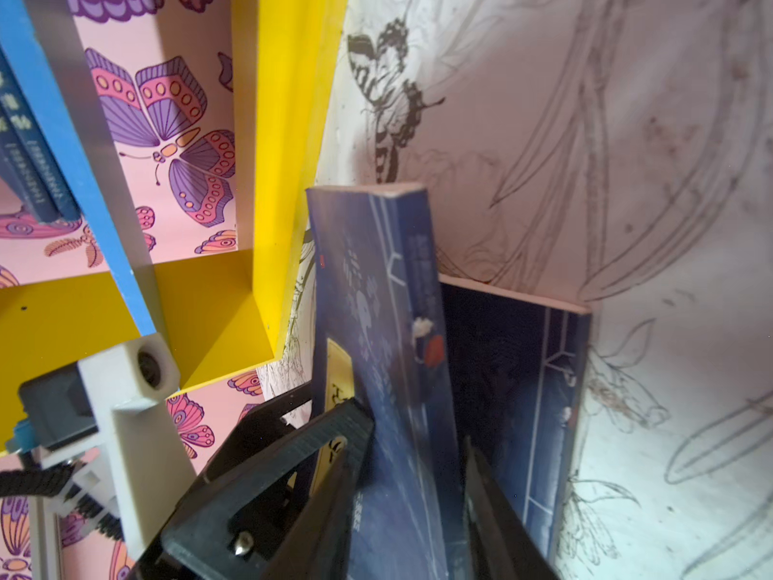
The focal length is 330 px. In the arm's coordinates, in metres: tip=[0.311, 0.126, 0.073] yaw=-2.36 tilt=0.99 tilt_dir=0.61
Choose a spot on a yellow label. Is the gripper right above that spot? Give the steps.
Yellow label: at (341, 387)
Spot straight below the gripper: (425, 454)
Offset right in the image: about -0.075 m
Offset up in the image: about -0.023 m (measured parallel to the ground, though from here the point appears above the landing spot)
Image right, in the arm's axes = (cos(yaw), sin(yaw)) = (cos(-2.36), sin(-2.36)) = (-0.710, -0.704)
Image up, in the arm's axes = (-sin(yaw), cos(yaw)) = (0.704, -0.710)
Move = offset right * image right + offset up * image up = -0.075 * (-0.710, -0.704) + (-0.023) * (0.704, -0.710) = (0.037, 0.069) m
Goal = tip + move = (0.311, 0.126) + (0.037, 0.069) = (0.348, 0.195) m
Distance to move = sqrt(0.037^2 + 0.069^2) = 0.078 m
Lined up (within 0.02 m)? 0.078 >= 0.02, so no
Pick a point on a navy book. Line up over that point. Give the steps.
Navy book: at (379, 343)
Spot straight below the gripper: (425, 454)
Offset right in the image: about -0.028 m
Offset up in the image: about 0.023 m
Image right, in the arm's axes = (cos(yaw), sin(yaw)) = (cos(-2.36), sin(-2.36)) = (-0.710, -0.704)
Image up, in the arm's axes = (-sin(yaw), cos(yaw)) = (0.704, -0.710)
Move = offset right * image right + offset up * image up = -0.028 * (-0.710, -0.704) + 0.023 * (0.704, -0.710) = (0.036, 0.003) m
Goal = tip + move = (0.311, 0.126) + (0.036, 0.003) = (0.347, 0.129) m
Distance to move = sqrt(0.036^2 + 0.003^2) = 0.036 m
Lined up to begin with (within 0.02 m)? 0.036 >= 0.02, so no
